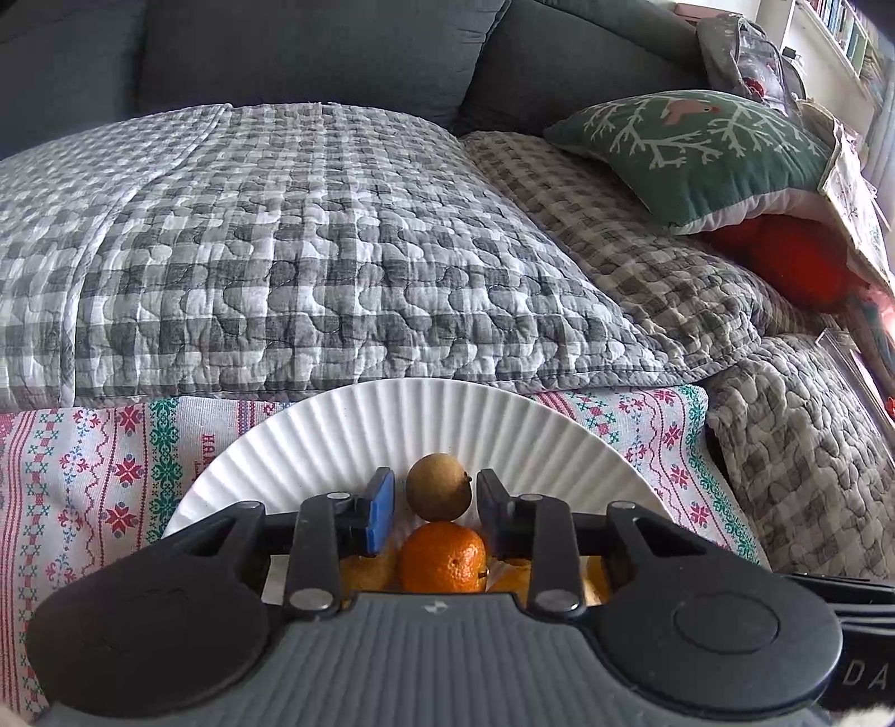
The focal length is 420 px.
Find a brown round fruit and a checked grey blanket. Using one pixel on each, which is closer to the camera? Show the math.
Brown round fruit: at (439, 493), depth ≈ 14.4 cm
Checked grey blanket: at (293, 251), depth ≈ 21.3 cm
Compare the depths: 14.4 < 21.3
Closer: brown round fruit
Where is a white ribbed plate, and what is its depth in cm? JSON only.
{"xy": [328, 443], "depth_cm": 16.3}
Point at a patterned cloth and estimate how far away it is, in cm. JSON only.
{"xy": [91, 483], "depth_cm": 14.2}
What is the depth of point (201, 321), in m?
0.190
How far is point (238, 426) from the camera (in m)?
0.182
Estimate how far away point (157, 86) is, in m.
0.416
